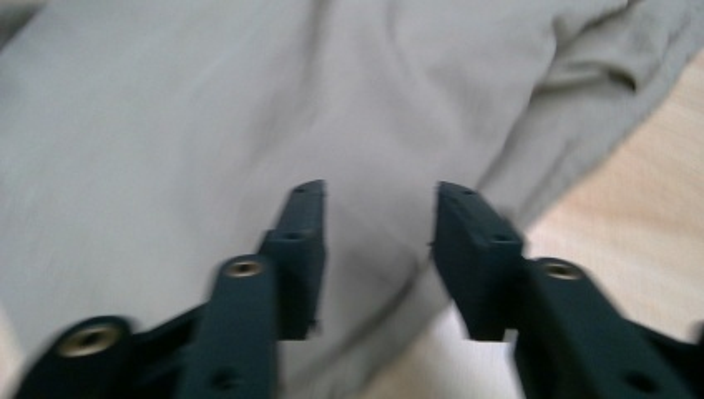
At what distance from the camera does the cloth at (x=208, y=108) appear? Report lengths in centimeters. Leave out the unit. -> 17.1
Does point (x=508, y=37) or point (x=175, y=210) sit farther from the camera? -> point (x=508, y=37)
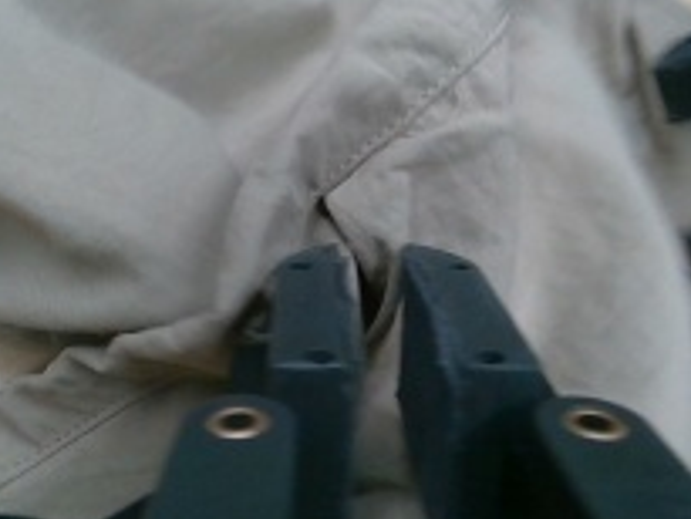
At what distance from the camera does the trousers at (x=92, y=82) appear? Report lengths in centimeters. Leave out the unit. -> 17.2
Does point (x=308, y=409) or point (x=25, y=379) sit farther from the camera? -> point (x=25, y=379)
